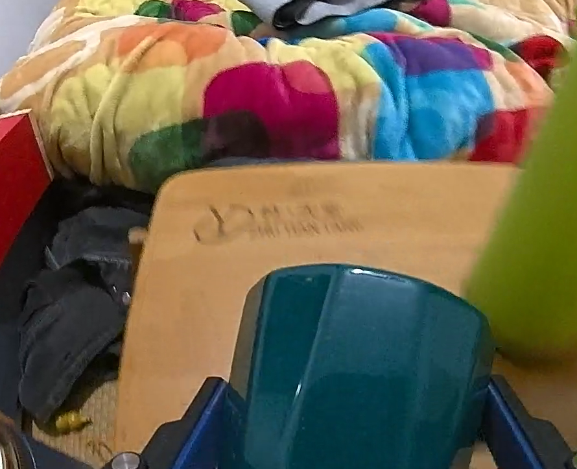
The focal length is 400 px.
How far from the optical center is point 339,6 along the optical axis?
0.536 meters

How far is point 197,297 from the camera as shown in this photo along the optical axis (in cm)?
17.8

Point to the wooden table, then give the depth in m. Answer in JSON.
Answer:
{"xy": [331, 224], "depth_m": 0.203}

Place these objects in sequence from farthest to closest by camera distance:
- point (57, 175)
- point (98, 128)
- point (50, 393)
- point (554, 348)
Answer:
point (57, 175) → point (98, 128) → point (50, 393) → point (554, 348)

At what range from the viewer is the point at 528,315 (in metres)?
0.126

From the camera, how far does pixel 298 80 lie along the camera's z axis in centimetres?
37.8

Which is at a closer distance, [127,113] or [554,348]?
[554,348]

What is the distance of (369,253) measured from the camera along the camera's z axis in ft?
0.619

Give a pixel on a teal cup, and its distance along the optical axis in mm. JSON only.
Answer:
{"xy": [357, 444], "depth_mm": 73}

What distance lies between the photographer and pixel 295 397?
7.8 cm

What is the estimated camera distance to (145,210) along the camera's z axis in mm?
414

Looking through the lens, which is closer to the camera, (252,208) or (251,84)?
(252,208)

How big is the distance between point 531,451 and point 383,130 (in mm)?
362

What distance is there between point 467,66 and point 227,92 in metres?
0.268

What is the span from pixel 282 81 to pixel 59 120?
9.36 inches

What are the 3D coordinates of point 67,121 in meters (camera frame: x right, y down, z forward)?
(-0.237, -0.122, 0.363)

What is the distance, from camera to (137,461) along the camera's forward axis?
2.75 inches

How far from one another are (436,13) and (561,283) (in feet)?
2.061

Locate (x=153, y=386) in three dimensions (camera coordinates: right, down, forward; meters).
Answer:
(-0.058, 0.060, 0.151)
